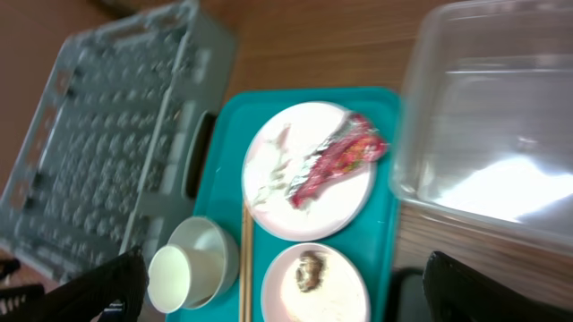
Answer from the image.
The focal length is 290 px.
How far does the TCP still need to travel forward to reach the level of the pale plate at (313, 117)? In centimeters, please.
32.3 cm

In the left-right direction, how far is the pale plate at (313, 117) from the fingers? In centimeters, please.
3.9 cm right

